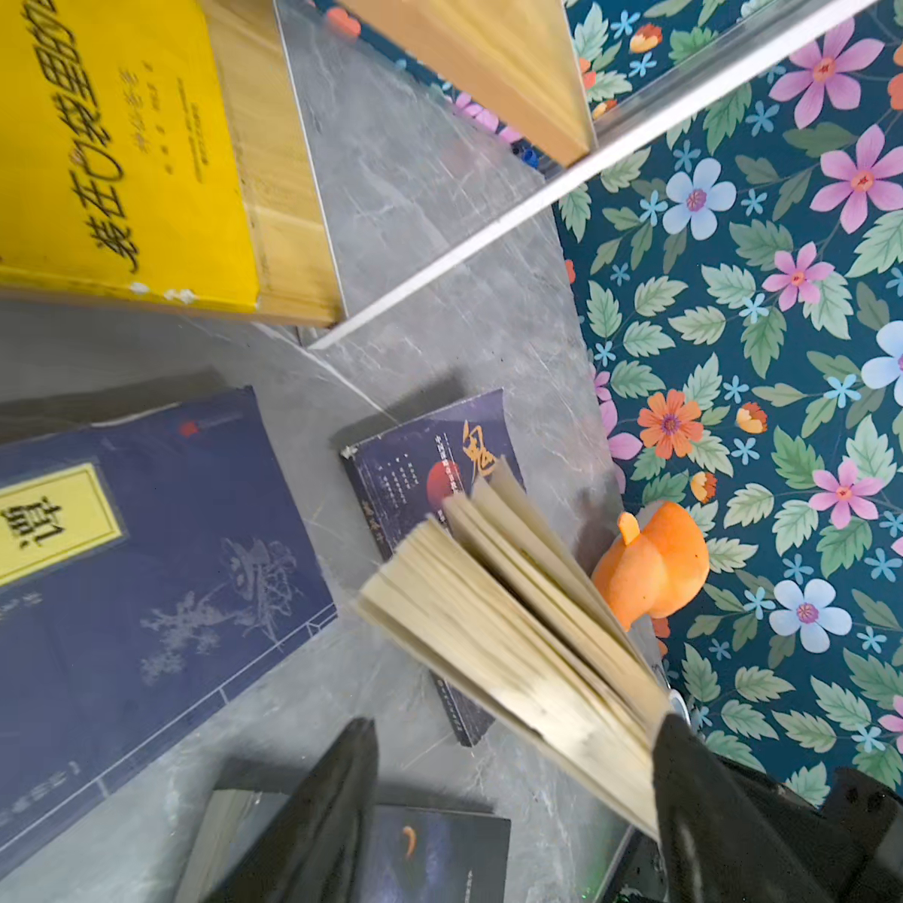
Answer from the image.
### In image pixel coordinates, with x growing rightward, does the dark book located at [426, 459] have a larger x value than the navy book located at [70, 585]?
Yes

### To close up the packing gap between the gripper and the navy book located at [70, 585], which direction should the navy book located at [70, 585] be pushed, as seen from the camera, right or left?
Right

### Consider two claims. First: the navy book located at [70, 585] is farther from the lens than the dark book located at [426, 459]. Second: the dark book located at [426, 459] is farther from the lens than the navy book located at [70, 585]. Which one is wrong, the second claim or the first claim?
The first claim

